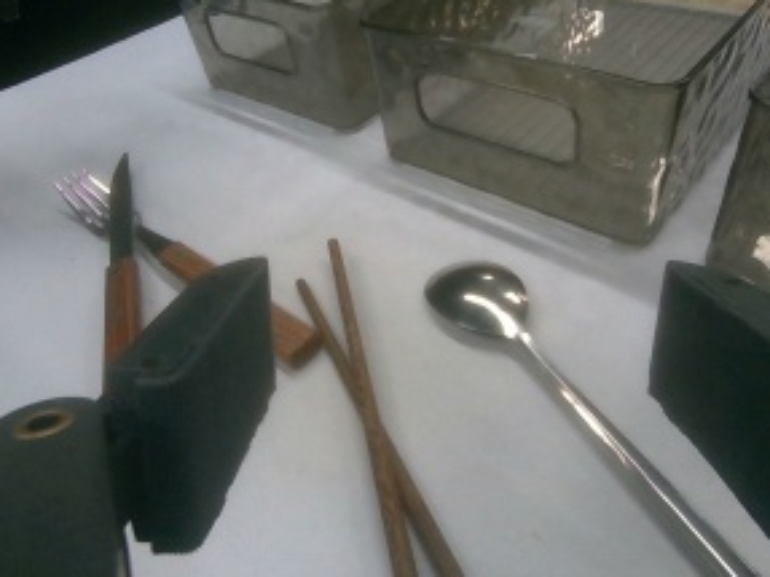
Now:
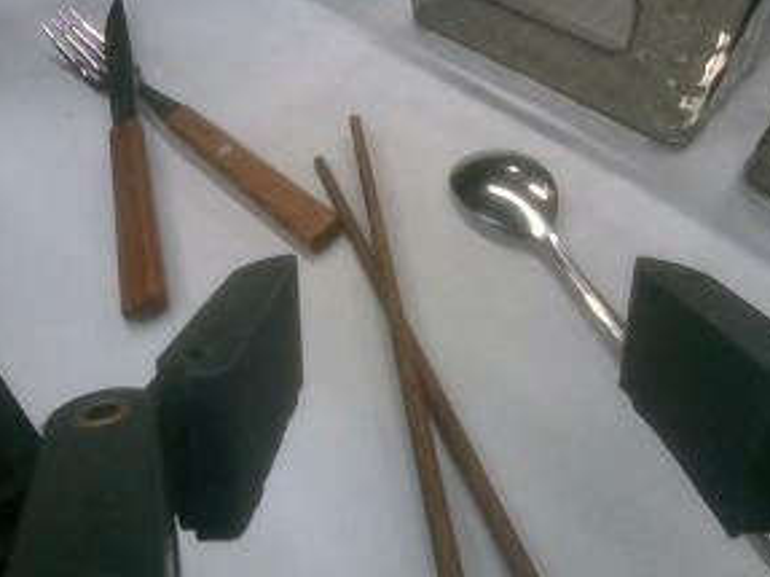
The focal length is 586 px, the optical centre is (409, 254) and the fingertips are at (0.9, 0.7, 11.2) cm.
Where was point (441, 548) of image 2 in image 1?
out of view
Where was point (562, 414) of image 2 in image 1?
[546, 515]
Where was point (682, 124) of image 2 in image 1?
[641, 224]
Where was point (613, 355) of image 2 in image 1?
[593, 449]
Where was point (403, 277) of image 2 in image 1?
[380, 386]
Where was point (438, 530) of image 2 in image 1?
out of view
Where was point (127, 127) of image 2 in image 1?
[122, 264]
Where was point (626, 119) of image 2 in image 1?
[589, 224]
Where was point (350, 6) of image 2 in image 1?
[331, 149]
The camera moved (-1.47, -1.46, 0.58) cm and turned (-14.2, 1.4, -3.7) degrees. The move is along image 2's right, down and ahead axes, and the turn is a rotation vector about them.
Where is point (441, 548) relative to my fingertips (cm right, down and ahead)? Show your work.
In image 1: out of view, so can't triangulate
Depth by eye ~ 16.1 cm
Right of the camera = (x - centre x) * depth / focal length = (441 - 409) * 16.1 / 586 = 0.9 cm
Down from the camera = (y - centre y) * depth / focal length = (548 - 254) * 16.1 / 586 = 8.1 cm
From the fingertips = (right, down, depth) - fingertips = (0.9, 8.1, 16.1) - (0.9, 0.7, 11.2) = (0.0, 7.4, 4.9) cm
Is that point where the fingertips would close? no
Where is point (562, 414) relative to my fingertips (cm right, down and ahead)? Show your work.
In image 1: (546, 515)
Lens distortion: small
Without the rotation = (546, 515) rotated by (14.2, -1.4, 3.7) degrees = (510, 362)
Shift in x = 510 - 562 = -52 px
Pixels from centre = 510 - 409 = 101 px
Depth = (focal length * move right - pixels from centre * move ahead) / shift = (586 * (-1.47) - 101 * 0.58) / (-52) = (-861.42 - 58.58) / (-52) = -920 / (-52) = 17.7 cm
Right of the camera = (x - centre x) * depth / focal length = (562 - 409) * 17.7 / 586 = 4.6 cm
Down from the camera = (y - centre y) * depth / focal length = (414 - 254) * 17.7 / 586 = 4.8 cm
From the fingertips = (right, down, depth) - fingertips = (4.6, 4.8, 17.7) - (0.9, 0.7, 11.2) = (3.7, 4.1, 6.5) cm
Is that point where the fingertips would close? no
